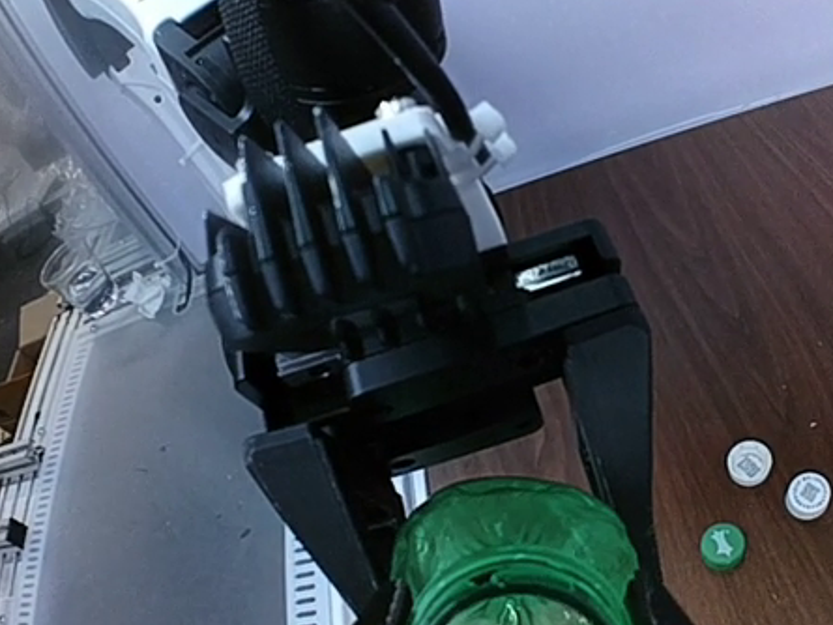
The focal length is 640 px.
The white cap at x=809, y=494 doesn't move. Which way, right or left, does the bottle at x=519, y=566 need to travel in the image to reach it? Right
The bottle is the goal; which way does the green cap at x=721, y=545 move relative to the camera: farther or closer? Closer
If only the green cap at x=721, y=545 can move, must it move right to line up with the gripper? No
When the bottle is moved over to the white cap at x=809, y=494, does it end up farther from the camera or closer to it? Farther
